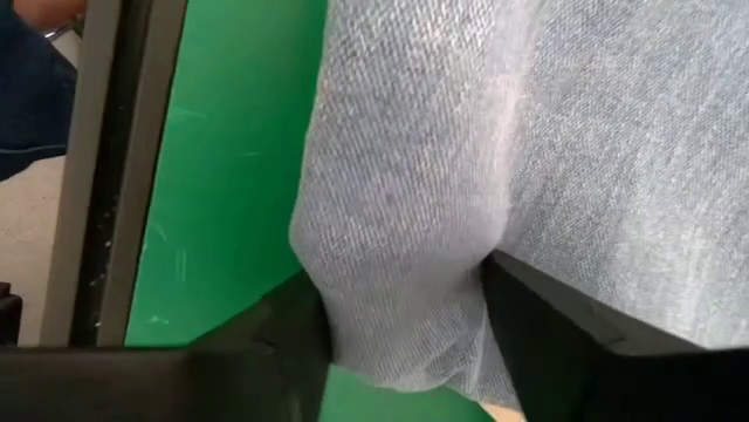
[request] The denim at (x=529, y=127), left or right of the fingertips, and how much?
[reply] My estimate is 3.0 centimeters right.
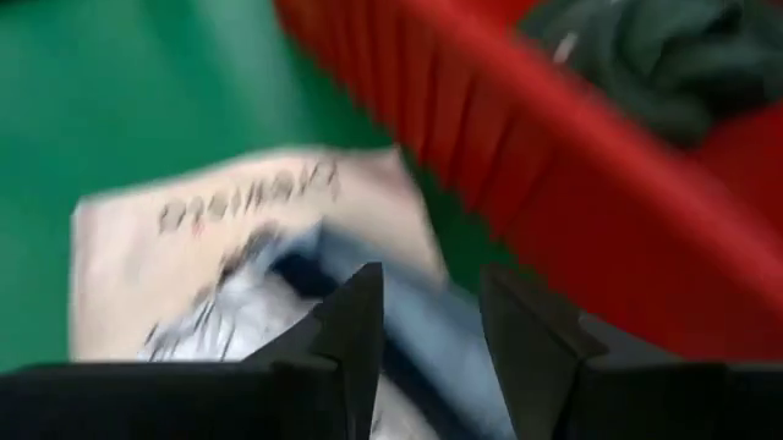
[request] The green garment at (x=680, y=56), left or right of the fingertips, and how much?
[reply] My estimate is 20.2 centimeters right.
